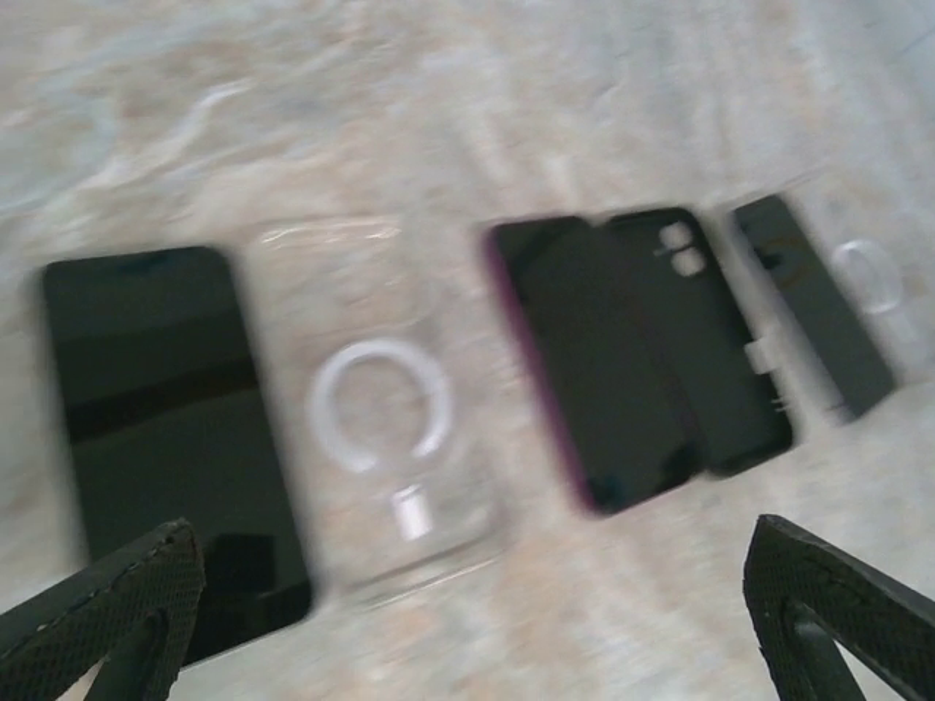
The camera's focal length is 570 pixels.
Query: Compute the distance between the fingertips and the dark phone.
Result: 0.149 metres
